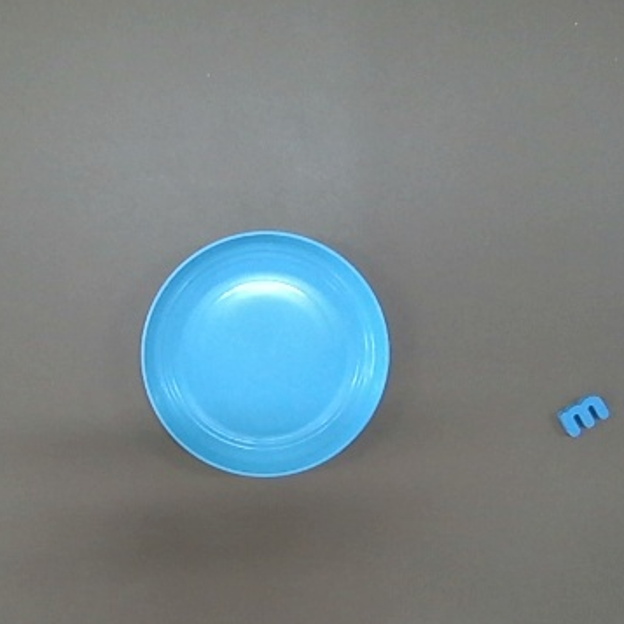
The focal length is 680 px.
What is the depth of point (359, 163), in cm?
53.6
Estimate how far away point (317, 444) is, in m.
0.556
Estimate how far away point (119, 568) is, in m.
0.596
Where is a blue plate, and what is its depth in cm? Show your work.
Pixel: (264, 332)
Edges: (177, 441), (352, 267)
Span in the image = √((352 − 177)² + (441 − 267)²) = 247 px
Real span ≈ 19.6 cm
Depth = focal length × real span ÷ span in the image = 680 × 19.6 ÷ 247 = 54.0 cm
